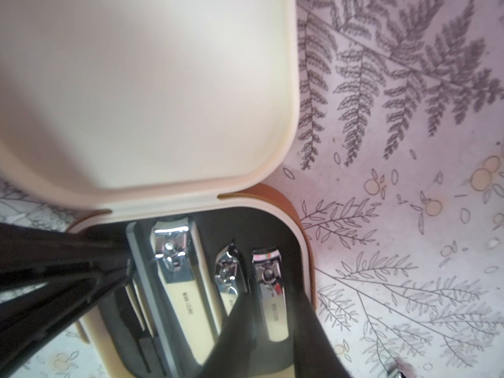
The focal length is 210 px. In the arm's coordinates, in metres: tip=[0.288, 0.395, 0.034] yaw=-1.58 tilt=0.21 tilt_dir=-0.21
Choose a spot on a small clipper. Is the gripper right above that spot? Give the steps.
Small clipper: at (275, 318)
Spot straight below the gripper: (272, 307)
Error right in the picture: about 0.001 m
Error up in the picture: about -0.007 m
Picture right, in the arm's axes = (cos(yaw), sin(yaw)) = (cos(-1.58), sin(-1.58)) = (-0.009, -1.000)
Picture up, in the arm's axes = (-sin(yaw), cos(yaw)) = (1.000, -0.009)
Move = error right * picture right + error up * picture up = 0.001 * (-0.009, -1.000) + (-0.007) * (1.000, -0.009) = (-0.007, -0.001) m
New position = tip + move = (0.288, 0.395) + (-0.007, -0.001) = (0.281, 0.394) m
Length of the move = sqrt((-0.007)^2 + (-0.001)^2) = 0.007 m
Lined up (within 0.02 m)? 0.007 < 0.02, so yes
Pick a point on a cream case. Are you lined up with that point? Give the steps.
Cream case: at (135, 98)
Spot straight below the gripper: (272, 307)
Error right in the picture: about -0.045 m
Error up in the picture: about 0.082 m
Picture right, in the arm's axes = (cos(yaw), sin(yaw)) = (cos(-1.58), sin(-1.58)) = (-0.009, -1.000)
Picture up, in the arm's axes = (-sin(yaw), cos(yaw)) = (1.000, -0.009)
Move = error right * picture right + error up * picture up = -0.045 * (-0.009, -1.000) + 0.082 * (1.000, -0.009) = (0.082, 0.044) m
New position = tip + move = (0.288, 0.395) + (0.082, 0.044) = (0.370, 0.439) m
Length of the move = sqrt(0.082^2 + 0.044^2) = 0.093 m
Lined up (within 0.02 m)? 0.093 >= 0.02, so no
